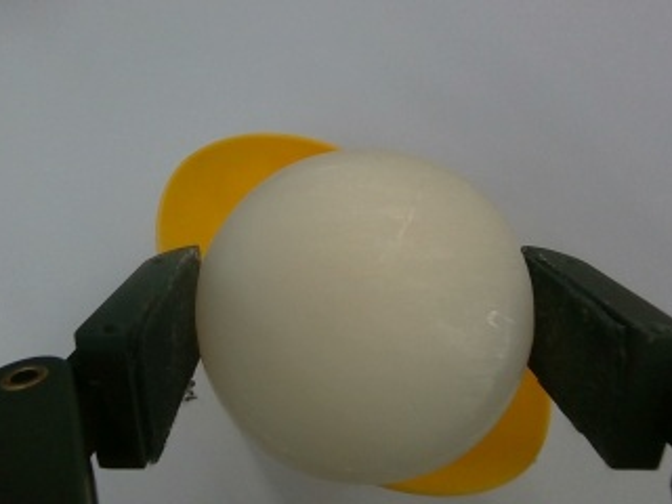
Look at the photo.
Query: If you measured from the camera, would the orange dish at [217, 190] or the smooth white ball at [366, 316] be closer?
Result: smooth white ball
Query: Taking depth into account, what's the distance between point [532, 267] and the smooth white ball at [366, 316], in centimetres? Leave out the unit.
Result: 3.6
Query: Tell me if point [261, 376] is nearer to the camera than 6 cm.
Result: no
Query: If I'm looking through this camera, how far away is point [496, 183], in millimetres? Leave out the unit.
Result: 193
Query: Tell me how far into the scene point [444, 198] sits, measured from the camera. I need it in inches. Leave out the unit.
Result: 3.6
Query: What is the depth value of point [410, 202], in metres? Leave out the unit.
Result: 0.087
